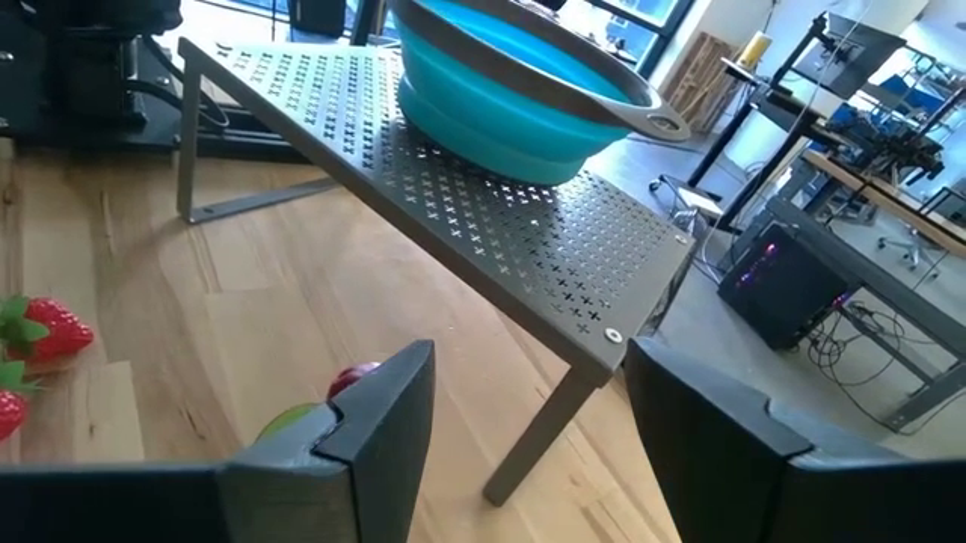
Query: If this photo were mirrored left to right, would the red strawberry at <11, 400> end up on the right half?
Result: yes
Query: To get the red strawberry at <11, 400> more centred, should the arm rotate the camera a bit left?
Result: yes
